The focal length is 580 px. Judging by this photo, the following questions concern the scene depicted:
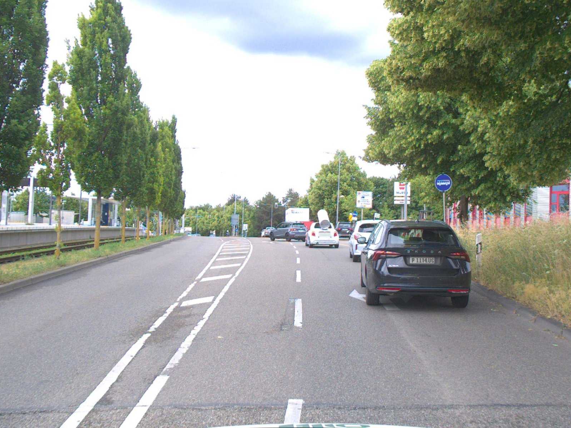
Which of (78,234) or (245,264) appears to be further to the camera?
(78,234)

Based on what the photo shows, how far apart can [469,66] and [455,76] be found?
1.09 metres

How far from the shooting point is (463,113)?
20893 mm

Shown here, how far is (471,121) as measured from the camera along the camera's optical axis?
19.8m

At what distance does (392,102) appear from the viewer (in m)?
22.0

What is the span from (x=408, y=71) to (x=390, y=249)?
3.50 meters

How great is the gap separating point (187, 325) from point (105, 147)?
17376mm

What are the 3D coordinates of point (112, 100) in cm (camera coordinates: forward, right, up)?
(2400, -717, 448)

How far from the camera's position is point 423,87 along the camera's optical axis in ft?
37.2

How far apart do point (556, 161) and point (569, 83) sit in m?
1.44

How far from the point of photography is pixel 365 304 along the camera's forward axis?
10.2m

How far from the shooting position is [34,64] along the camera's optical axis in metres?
14.3

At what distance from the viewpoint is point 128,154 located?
995 inches

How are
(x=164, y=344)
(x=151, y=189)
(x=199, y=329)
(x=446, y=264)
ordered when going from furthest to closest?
(x=151, y=189)
(x=446, y=264)
(x=199, y=329)
(x=164, y=344)

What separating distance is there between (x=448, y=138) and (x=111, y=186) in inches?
556

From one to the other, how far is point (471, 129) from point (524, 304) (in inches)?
456

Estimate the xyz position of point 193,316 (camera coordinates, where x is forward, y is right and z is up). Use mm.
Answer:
(8893, -1414, -1500)

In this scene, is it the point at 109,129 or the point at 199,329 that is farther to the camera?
the point at 109,129

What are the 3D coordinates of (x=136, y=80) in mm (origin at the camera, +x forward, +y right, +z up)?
(30639, -7881, 6767)

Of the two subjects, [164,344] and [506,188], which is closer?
[164,344]

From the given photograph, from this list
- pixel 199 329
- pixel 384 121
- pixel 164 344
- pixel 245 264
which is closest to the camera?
pixel 164 344

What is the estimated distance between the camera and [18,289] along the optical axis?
39.3ft

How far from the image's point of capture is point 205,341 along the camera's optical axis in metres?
7.17
